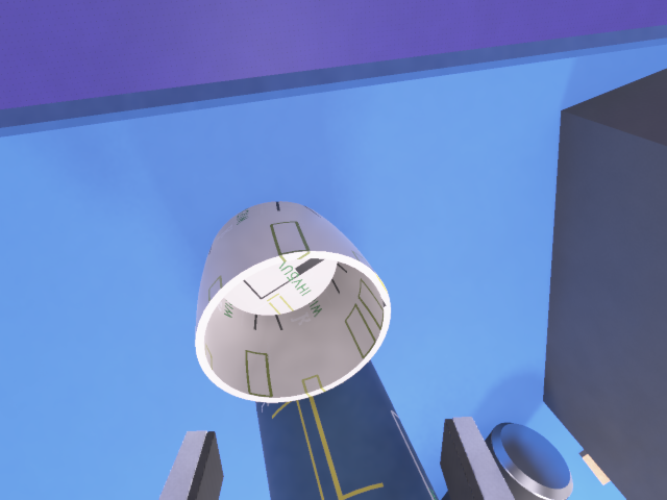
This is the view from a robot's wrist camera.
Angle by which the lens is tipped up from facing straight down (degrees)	36
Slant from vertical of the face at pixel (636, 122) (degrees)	0
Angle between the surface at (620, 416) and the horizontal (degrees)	90
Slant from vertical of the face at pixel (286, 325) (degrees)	10
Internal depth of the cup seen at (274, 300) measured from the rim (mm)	38
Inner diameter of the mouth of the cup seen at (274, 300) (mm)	56
